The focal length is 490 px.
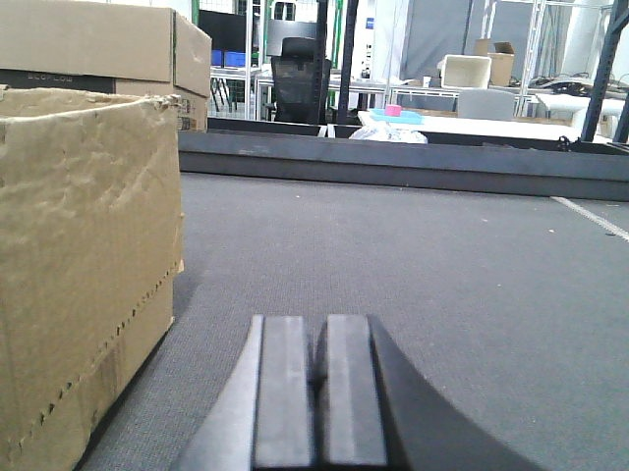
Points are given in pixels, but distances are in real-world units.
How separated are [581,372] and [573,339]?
54 millimetres

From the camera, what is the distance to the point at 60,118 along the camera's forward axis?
0.230m

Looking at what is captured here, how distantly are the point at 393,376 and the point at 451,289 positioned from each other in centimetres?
47.1

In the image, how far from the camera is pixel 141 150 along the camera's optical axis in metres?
0.324

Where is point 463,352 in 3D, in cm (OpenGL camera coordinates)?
(12.9, -11.5, -42.1)

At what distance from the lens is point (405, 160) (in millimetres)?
965

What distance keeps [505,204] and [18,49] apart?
0.914m

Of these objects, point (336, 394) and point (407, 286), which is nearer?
point (336, 394)

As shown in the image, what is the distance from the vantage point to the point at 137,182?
321 millimetres

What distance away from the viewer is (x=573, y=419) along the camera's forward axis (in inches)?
13.83

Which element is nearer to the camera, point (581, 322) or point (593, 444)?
point (593, 444)

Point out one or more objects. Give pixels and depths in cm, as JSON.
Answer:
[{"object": "grey felt-like tabletop", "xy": [413, 254], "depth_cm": 62.8}]

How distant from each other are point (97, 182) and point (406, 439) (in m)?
0.245

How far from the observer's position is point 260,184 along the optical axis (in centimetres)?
91.8

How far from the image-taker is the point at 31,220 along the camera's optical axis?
21.3cm

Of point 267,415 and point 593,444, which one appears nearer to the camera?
point 267,415

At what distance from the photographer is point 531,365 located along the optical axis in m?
0.411

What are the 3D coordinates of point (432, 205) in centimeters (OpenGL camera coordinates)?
(20.9, 2.5, -85.2)
